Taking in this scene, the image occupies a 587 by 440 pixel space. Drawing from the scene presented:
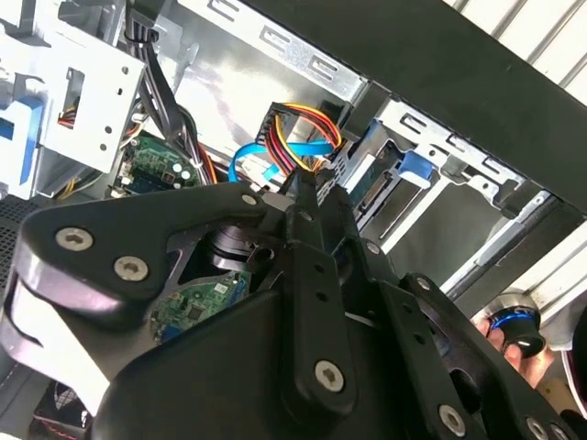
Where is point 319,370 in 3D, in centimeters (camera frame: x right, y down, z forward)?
(0.5, 2.7, 6.3)

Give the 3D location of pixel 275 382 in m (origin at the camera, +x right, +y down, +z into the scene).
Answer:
(-0.003, 0.030, 0.065)

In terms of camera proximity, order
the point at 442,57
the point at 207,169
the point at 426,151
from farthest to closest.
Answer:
the point at 207,169
the point at 426,151
the point at 442,57

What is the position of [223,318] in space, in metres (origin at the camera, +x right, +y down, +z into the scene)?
(-0.014, 0.020, 0.073)

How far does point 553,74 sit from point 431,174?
0.22m

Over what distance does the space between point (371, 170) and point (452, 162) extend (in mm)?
41

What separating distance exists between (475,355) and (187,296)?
1.232 feet

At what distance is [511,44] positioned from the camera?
300 mm

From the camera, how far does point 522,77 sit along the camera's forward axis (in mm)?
144

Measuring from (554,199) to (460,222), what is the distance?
75 millimetres

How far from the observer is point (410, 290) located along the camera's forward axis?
0.374 feet

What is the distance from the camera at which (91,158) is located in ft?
0.58

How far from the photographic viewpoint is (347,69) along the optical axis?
0.15 m

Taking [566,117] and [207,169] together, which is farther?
[207,169]

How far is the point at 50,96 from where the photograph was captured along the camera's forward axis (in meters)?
0.16

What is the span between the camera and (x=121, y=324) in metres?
0.07

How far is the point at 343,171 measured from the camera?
0.22m

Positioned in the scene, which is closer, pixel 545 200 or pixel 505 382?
pixel 505 382

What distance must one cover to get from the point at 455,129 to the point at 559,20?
233mm

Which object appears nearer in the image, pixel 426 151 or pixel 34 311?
pixel 34 311

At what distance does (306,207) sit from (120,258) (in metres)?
0.07

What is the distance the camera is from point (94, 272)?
64 mm

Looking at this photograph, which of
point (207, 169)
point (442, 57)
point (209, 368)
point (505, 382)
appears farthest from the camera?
point (207, 169)
